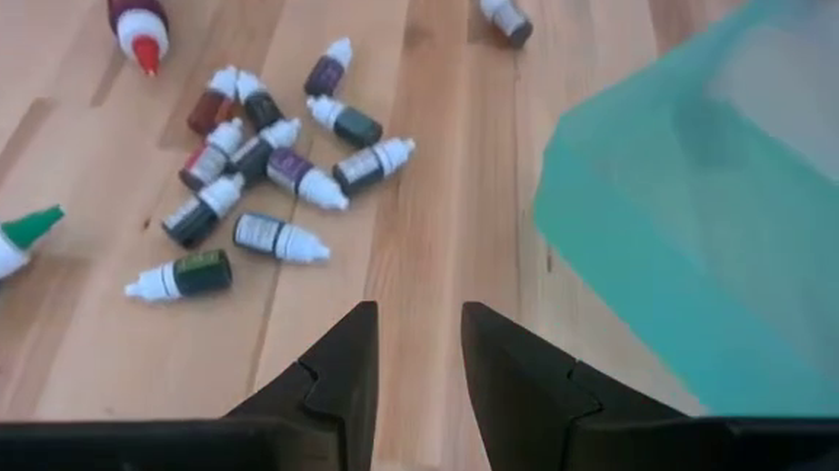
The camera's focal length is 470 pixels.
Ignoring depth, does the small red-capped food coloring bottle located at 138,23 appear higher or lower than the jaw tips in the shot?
Higher.
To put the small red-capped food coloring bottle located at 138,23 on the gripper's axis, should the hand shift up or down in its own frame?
Up.
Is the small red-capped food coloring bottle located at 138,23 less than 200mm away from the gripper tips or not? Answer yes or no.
No.
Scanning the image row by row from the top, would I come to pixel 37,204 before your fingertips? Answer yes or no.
Yes.
